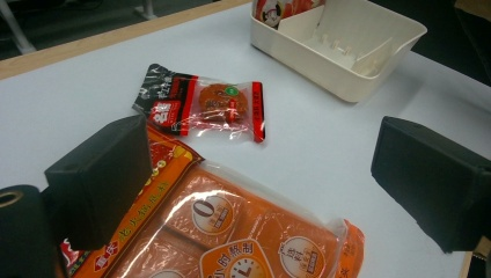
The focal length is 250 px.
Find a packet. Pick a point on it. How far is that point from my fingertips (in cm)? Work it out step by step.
Where the fingertips would meet: pixel (256, 128), depth ≈ 10.8 cm
Packet: pixel (184, 101), depth ≈ 30.7 cm
Ahead = object depth − fingertip depth = 30.7 − 10.8 = 19.9 cm
Right of the fingertips ≈ -7.9 cm
Down from the fingertips ≈ -4.2 cm
Total distance = √(ahead² + right² + down²) = √(19.9² + (-7.9)² + (-4.2)²) = 21.8 cm
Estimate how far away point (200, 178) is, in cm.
23.6
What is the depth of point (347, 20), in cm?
42.3
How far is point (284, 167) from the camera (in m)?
0.28
